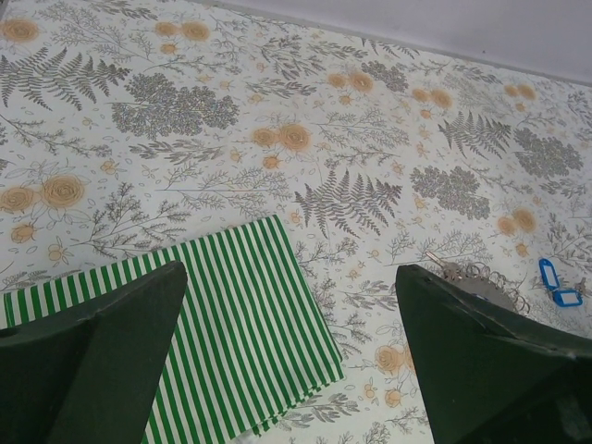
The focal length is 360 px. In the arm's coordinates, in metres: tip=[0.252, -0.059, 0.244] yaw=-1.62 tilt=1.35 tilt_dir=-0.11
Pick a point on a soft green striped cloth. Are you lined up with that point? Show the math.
Soft green striped cloth: pixel (253, 351)
Going straight down, the gripper lands at: (232, 348)
Gap right in the picture ≈ 0.021 m
Gap up in the picture ≈ -0.001 m
Picture right, in the arm's axes = (cos(yaw), sin(yaw)) = (cos(-1.62), sin(-1.62)) = (-0.049, -0.999)
Picture up, in the arm's axes = (-sin(yaw), cos(yaw)) = (0.999, -0.049)
Move = gap right · picture right + gap up · picture up = 0.021 · (-0.049, -0.999) + (-0.001) · (0.999, -0.049) = (-0.002, -0.021) m
Target = tip + move = (0.252, -0.059) + (-0.002, -0.021) = (0.250, -0.080) m
Length of the move = √((-0.002)² + (-0.021)²) = 0.021 m
Lined up (within 0.02 m)? 0.021 ≥ 0.02, so no
